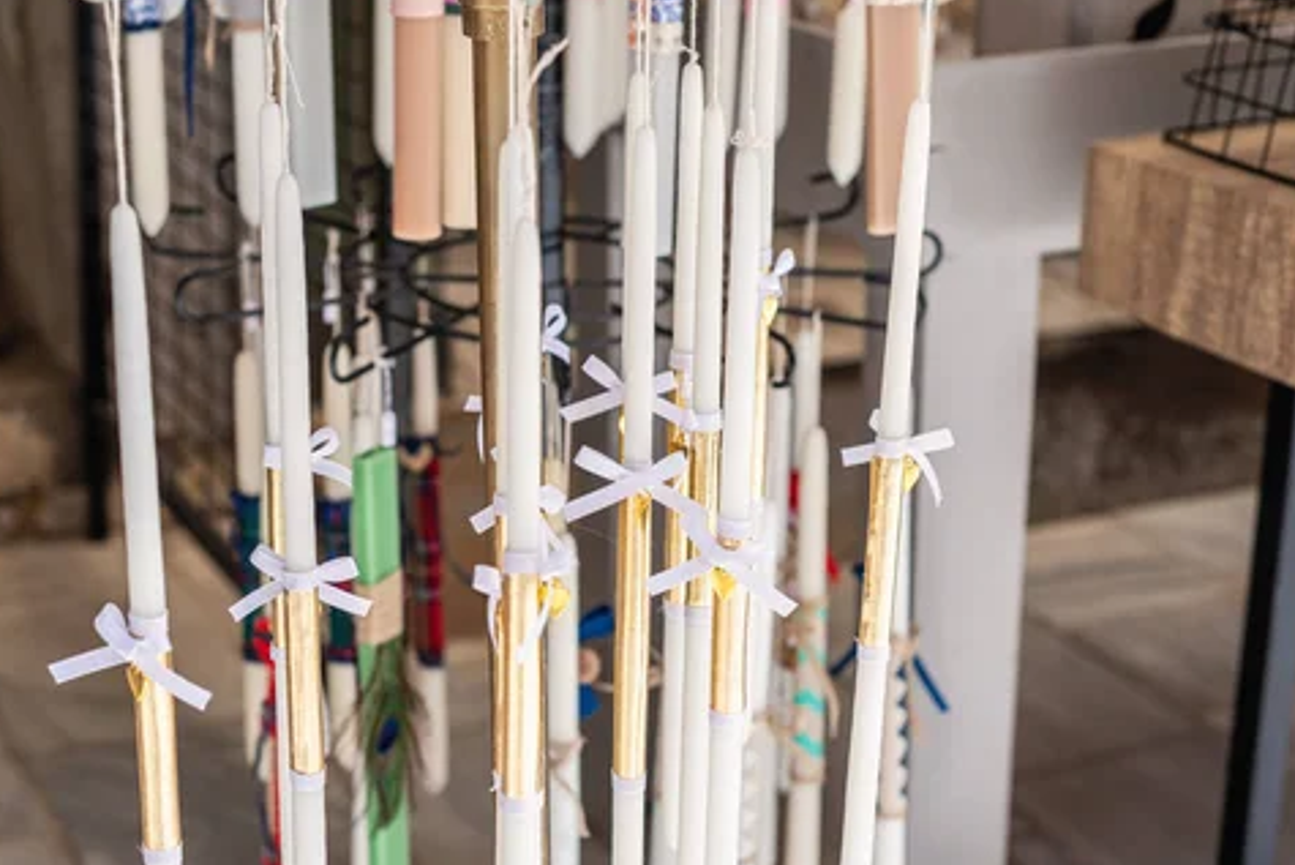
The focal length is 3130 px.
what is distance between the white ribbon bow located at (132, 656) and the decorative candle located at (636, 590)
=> The distance of the white ribbon bow located at (132, 656) from the decorative candle located at (636, 590) is about 21 centimeters.
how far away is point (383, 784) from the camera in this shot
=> Looking through the camera, point (383, 784) is about 192 centimeters away.
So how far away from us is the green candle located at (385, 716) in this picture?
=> Seen from the camera, the green candle located at (385, 716) lies at a depth of 192 centimeters.
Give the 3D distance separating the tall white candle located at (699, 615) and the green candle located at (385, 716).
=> The vector from the tall white candle located at (699, 615) to the green candle located at (385, 716) has a length of 58 centimeters.
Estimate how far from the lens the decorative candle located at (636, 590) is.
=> The distance between the camera and the decorative candle located at (636, 590) comes out to 132 centimeters.
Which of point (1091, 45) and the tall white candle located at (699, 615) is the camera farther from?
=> For point (1091, 45) versus the tall white candle located at (699, 615), the deeper object is point (1091, 45).
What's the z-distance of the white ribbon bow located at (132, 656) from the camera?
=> From where the picture was taken, the white ribbon bow located at (132, 656) is about 126 centimeters away.
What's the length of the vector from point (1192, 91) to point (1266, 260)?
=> Taking depth into account, point (1192, 91) and point (1266, 260) are 30 centimeters apart.
